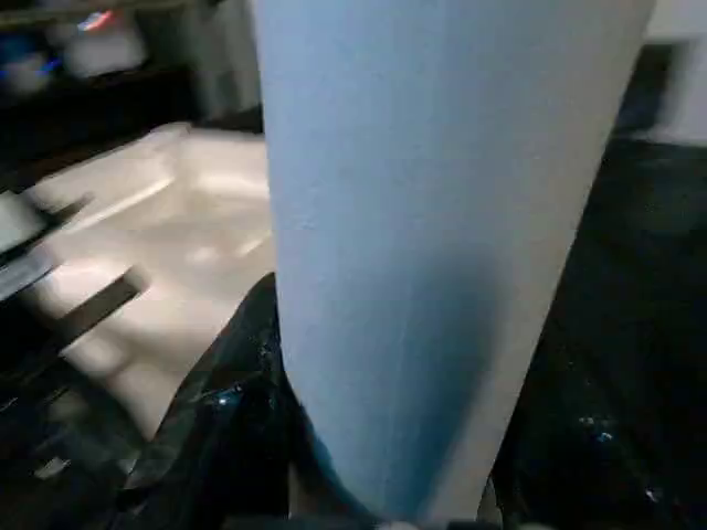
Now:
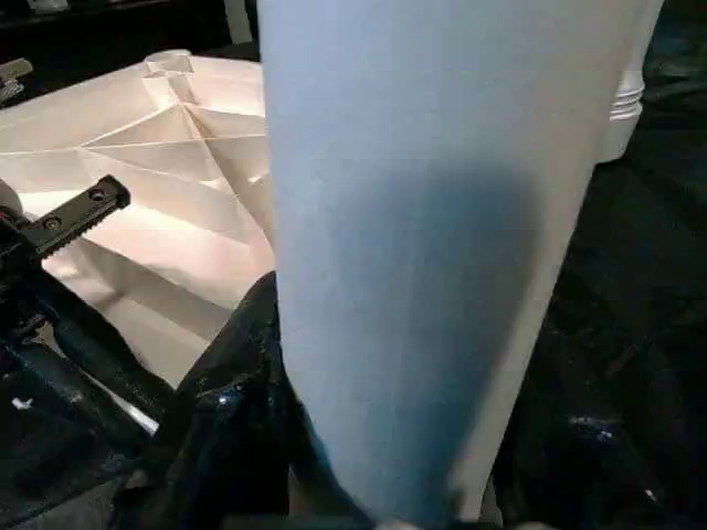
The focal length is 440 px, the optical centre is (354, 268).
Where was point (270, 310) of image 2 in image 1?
on the gripper
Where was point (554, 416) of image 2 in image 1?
on the gripper
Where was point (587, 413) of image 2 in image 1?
on the gripper
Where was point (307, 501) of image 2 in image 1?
on the gripper
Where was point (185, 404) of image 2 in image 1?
on the gripper
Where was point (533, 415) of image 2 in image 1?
on the gripper
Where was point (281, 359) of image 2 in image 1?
on the gripper
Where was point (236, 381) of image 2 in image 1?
on the gripper
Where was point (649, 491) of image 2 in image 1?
on the gripper
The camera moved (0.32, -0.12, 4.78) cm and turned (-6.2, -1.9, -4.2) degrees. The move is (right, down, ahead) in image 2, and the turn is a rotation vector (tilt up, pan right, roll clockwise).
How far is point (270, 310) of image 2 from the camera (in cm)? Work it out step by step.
Same point in image 1: it moves with the camera, so can't triangulate
Depth by eye ≈ 8.1 cm
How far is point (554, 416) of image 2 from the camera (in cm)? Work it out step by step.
Same point in image 1: it moves with the camera, so can't triangulate
Depth by eye ≈ 6.4 cm
